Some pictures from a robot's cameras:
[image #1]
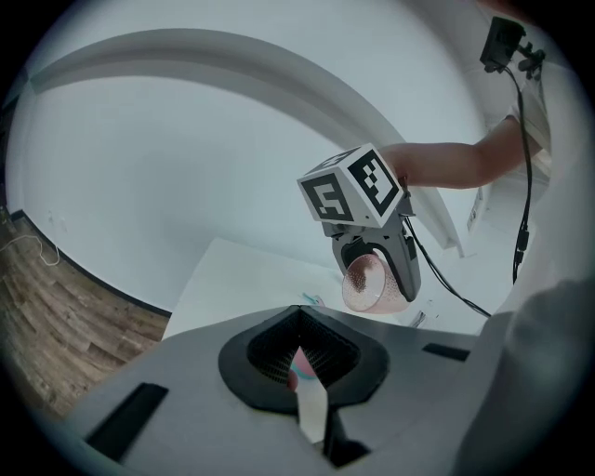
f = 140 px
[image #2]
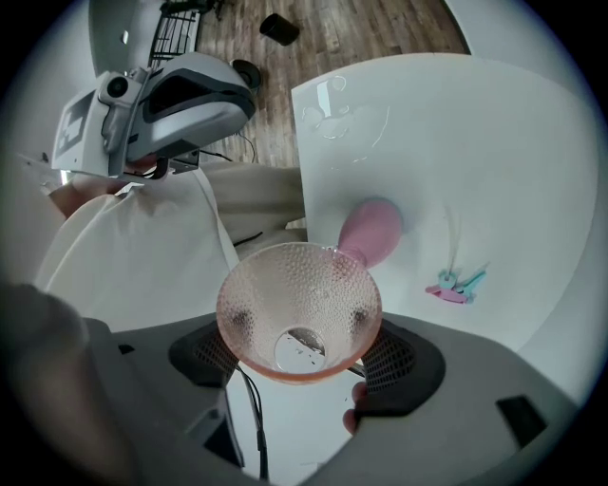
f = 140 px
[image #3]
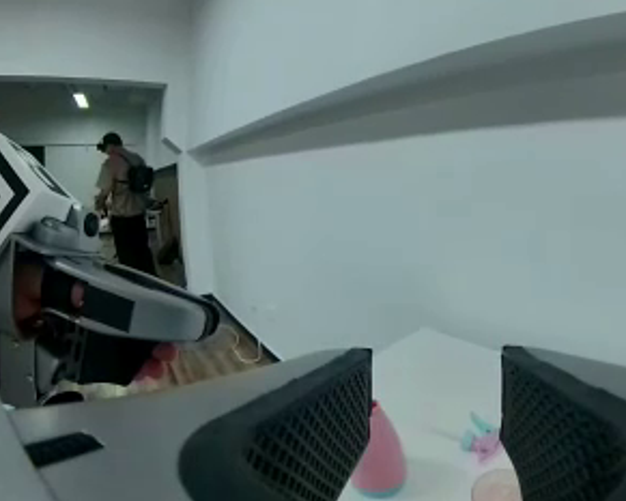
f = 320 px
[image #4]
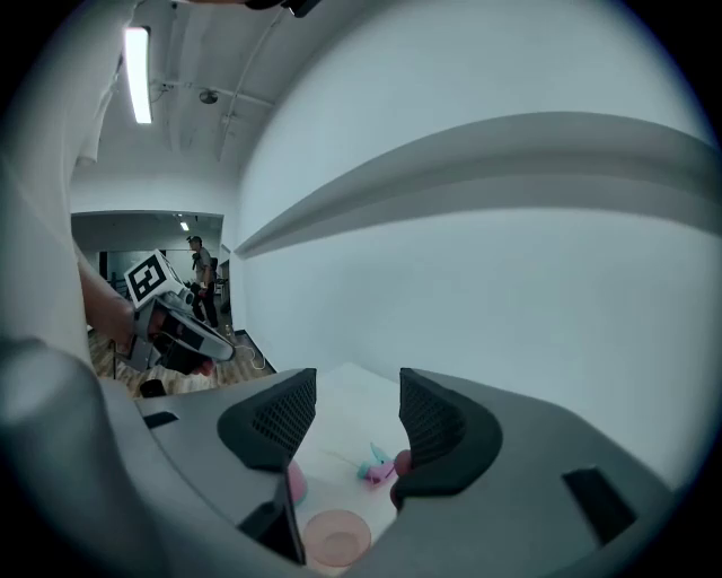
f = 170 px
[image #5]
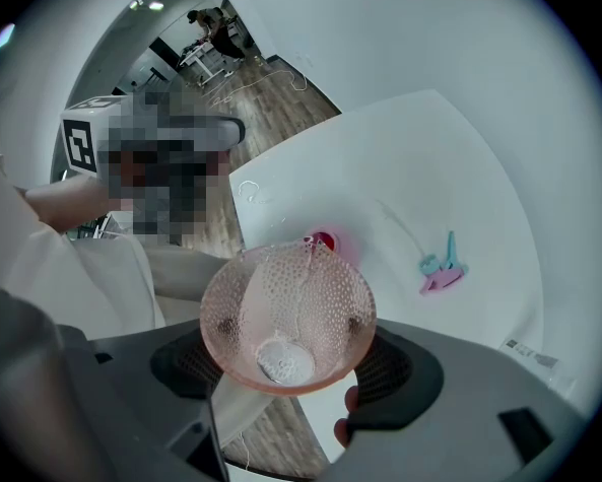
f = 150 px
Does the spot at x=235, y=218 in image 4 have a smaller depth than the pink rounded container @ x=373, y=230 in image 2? No.
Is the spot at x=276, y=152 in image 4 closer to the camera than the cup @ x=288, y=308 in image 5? No.
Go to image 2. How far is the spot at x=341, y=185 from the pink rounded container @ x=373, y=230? 0.137 m.
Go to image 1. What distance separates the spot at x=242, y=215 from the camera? 0.560 m.
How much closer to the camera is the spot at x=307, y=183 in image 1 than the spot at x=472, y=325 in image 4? 0.273 m.
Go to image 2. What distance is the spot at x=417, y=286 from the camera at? 0.223 m.
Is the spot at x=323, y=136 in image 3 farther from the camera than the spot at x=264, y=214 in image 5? Yes.
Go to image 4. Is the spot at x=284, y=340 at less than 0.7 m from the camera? No.
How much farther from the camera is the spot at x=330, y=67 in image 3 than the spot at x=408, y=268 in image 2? 0.750 m.
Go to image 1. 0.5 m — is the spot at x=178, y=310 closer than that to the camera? Yes.
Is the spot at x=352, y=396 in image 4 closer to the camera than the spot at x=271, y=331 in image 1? No.
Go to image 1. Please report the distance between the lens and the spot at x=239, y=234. 0.587 m.
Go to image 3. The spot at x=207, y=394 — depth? 0.084 m.
